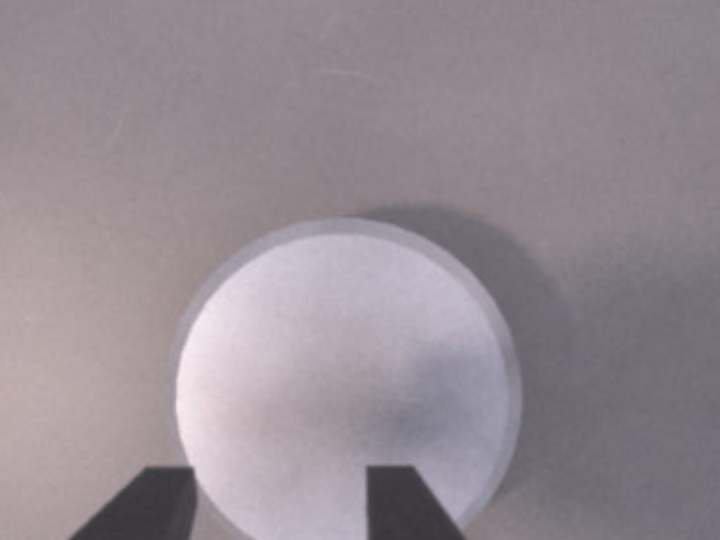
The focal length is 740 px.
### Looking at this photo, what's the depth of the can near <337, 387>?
17 cm

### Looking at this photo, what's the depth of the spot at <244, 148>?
21 cm

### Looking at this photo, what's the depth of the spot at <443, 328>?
17 cm

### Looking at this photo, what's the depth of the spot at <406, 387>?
17 cm

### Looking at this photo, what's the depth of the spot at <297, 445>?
17 cm

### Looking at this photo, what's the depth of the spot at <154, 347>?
21 cm

